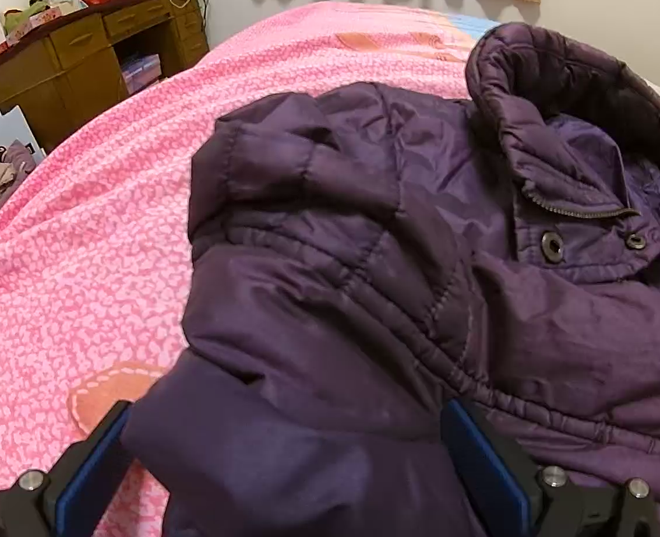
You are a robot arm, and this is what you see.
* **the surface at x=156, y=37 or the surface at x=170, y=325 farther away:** the surface at x=156, y=37
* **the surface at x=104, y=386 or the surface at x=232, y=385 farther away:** the surface at x=104, y=386
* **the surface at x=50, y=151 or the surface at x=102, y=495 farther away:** the surface at x=50, y=151
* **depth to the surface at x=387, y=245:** 8.2 cm
